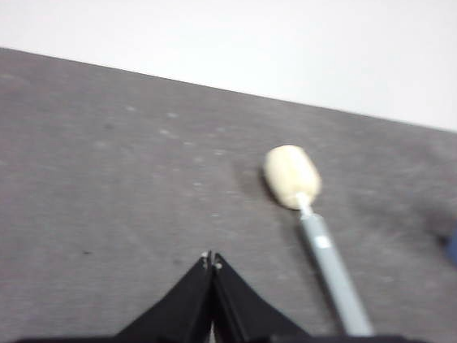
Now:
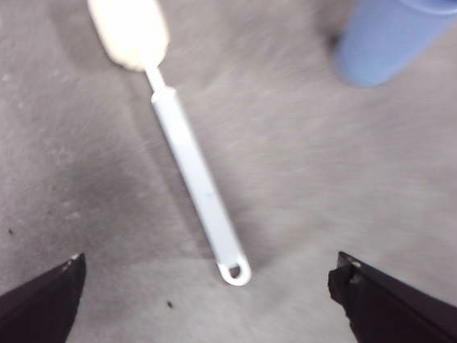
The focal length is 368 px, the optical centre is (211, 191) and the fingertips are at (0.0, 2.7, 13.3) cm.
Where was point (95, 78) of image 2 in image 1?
[256, 202]
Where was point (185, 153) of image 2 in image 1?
[326, 256]
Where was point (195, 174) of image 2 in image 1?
[334, 272]
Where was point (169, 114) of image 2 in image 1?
[315, 229]
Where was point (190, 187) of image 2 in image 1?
[329, 279]
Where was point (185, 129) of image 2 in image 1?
[327, 243]
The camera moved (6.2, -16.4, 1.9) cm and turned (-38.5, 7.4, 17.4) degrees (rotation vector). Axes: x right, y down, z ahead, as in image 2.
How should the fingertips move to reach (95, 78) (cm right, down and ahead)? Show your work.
Same point in image 1: (256, 202)
Lens distortion: small
With the camera's turn undone = (256, 202) rotated by (38.5, -7.4, -17.4) degrees = (169, -90)
Parallax in y = -90 - 78 = -168 px
Pixels from centre = -90 - 191 = -281 px
Depth = (focal length × move down - pixels from centre × move ahead) / parallax = (368 × (-16.4) - (-281) × 1.9) / (-168) = (-6035.2 - (-533.9)) / (-168) = -5501.3 / (-168) = 32.7 cm
Right of the camera = (x - centre x) × depth / focal length = (95 - 211) × 32.7 / 368 = -10.3 cm
Down from the camera = (y - centre y) × depth / focal length = (78 - 191) × 32.7 / 368 = -10.0 cm
From the fingertips = (right, down, depth) - fingertips = (-10.3, -10.0, 32.7) - (0.0, 2.7, 13.3) = (-10.3, -12.7, 19.4) cm
If I closed now, would that point be between the fingertips? no
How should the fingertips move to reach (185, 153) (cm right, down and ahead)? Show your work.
Same point in image 1: (326, 256)
Lens distortion: small
With the camera's turn undone = (326, 256) rotated by (38.5, -7.4, -17.4) degrees = (262, -40)
Parallax in y = -40 - 153 = -193 px
Pixels from centre = -40 - 191 = -231 px
Depth = (focal length × move down - pixels from centre × move ahead) / parallax = (368 × (-16.4) - (-231) × 1.9) / (-193) = (-6035.2 - (-438.9)) / (-193) = -5596.3 / (-193) = 29.0 cm
Right of the camera = (x - centre x) × depth / focal length = (185 - 211) × 29.0 / 368 = -2.0 cm
Down from the camera = (y - centre y) × depth / focal length = (153 - 191) × 29.0 / 368 = -3.0 cm
From the fingertips = (right, down, depth) - fingertips = (-2.0, -3.0, 29.0) - (0.0, 2.7, 13.3) = (-2.0, -5.7, 15.7) cm
If I closed now, would that point be between the fingertips? no
